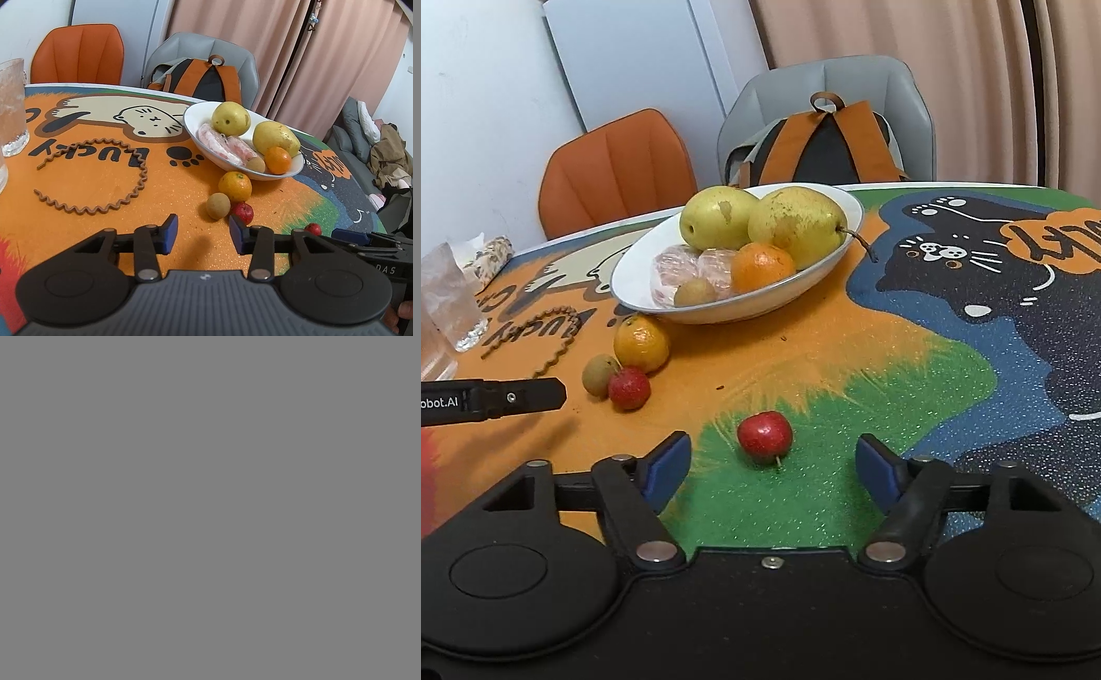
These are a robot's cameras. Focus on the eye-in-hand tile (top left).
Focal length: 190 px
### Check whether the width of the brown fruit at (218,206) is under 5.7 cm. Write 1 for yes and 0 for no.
1

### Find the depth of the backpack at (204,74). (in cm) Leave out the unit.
66.5

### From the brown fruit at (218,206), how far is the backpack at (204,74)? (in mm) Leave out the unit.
618

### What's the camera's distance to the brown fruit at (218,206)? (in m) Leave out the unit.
0.197

